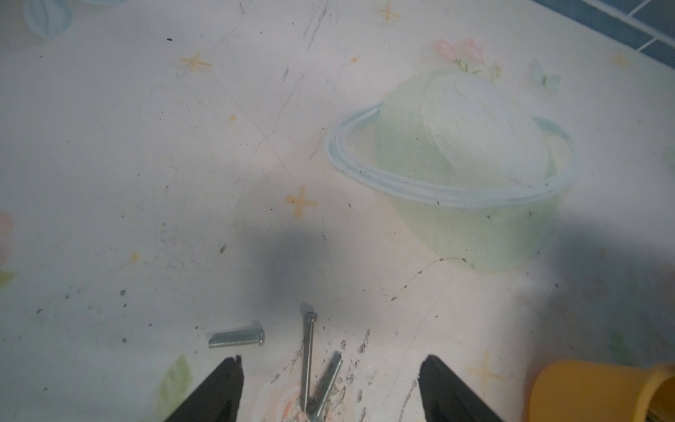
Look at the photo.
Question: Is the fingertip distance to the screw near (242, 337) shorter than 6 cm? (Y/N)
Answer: N

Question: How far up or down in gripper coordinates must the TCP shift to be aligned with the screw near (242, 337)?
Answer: 3.7 cm down

